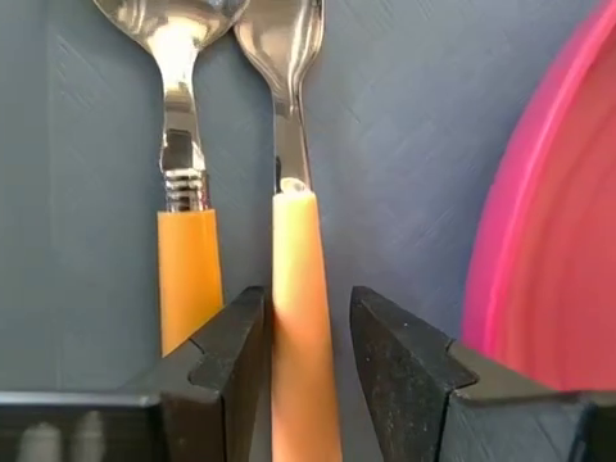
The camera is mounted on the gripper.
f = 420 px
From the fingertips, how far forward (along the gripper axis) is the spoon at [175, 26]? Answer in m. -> 0.010 m
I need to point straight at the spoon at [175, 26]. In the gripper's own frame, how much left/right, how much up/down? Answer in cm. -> 3.3 cm to the left / 6.8 cm up
